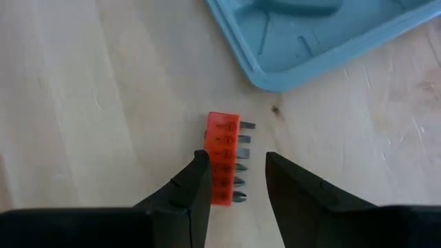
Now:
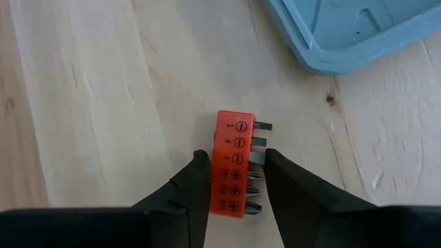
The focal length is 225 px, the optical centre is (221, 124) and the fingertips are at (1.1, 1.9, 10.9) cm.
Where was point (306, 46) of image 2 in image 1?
[252, 70]
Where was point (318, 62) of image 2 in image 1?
[263, 82]
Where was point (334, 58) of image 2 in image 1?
[276, 79]
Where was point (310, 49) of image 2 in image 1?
[254, 72]
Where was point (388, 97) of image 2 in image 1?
[319, 109]
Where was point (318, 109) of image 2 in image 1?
[266, 118]
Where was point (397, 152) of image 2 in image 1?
[327, 153]
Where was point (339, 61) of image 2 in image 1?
[280, 82]
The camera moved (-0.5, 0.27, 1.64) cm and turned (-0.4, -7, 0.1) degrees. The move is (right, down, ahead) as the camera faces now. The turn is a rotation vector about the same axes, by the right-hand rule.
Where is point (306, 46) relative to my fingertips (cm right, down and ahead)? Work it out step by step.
Match in image 1: (252, 70)
Lens distortion: small
Without the rotation = (252, 70) rotated by (0.4, 7, -0.1) degrees = (281, 67)
Disparity in x = 281 - 306 = -25 px
Pixels from centre = 281 - 221 = 60 px
Depth = (focal length * move right - pixels from centre * move ahead) / disparity = (225 * (-0.5) - 60 * 1.64) / (-25) = (-112.5 - 98.4) / (-25) = -210.9 / (-25) = 8.4 cm
Right of the camera = (x - centre x) * depth / focal length = (306 - 221) * 8.4 / 225 = 3.2 cm
Down from the camera = (y - centre y) * depth / focal length = (46 - 124) * 8.4 / 225 = -2.9 cm
Offset = (right, down, depth) - fingertips = (3.2, -2.9, 8.4) - (1.1, 1.9, 10.9) = (2.1, -4.8, -2.5) cm
Between the fingers? no
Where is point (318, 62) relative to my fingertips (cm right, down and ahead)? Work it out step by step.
Match in image 1: (263, 82)
Lens distortion: small
Without the rotation = (263, 82) rotated by (0.4, 7, -0.1) degrees = (292, 79)
Disparity in x = 292 - 318 = -26 px
Pixels from centre = 292 - 221 = 71 px
Depth = (focal length * move right - pixels from centre * move ahead) / disparity = (225 * (-0.5) - 71 * 1.64) / (-26) = (-112.5 - 116.44) / (-26) = -228.94 / (-26) = 8.8 cm
Right of the camera = (x - centre x) * depth / focal length = (318 - 221) * 8.8 / 225 = 3.8 cm
Down from the camera = (y - centre y) * depth / focal length = (62 - 124) * 8.8 / 225 = -2.4 cm
Offset = (right, down, depth) - fingertips = (3.8, -2.4, 8.8) - (1.1, 1.9, 10.9) = (2.7, -4.3, -2.1) cm
Between the fingers? no
